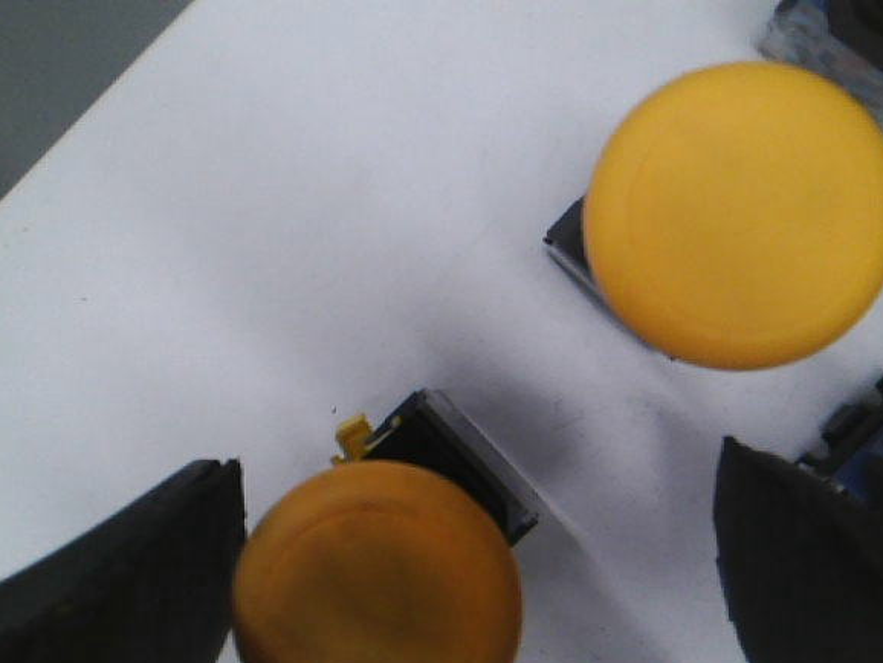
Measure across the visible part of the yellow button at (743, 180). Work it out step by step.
Real span: about 3.7 cm
Opposite edges: (743, 63), (743, 367)
Apparent span = 367 - 63 = 304 px
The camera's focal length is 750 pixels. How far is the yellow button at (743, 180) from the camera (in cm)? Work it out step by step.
Depth = focal length * real span / apparent span = 750 * 3.7 / 304 = 9.1 cm
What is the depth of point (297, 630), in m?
0.10
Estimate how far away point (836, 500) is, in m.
0.09
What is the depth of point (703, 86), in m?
0.09
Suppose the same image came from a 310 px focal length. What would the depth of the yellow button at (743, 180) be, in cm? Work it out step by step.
Depth = focal length * real span / apparent span = 310 * 3.7 / 304 = 3.8 cm
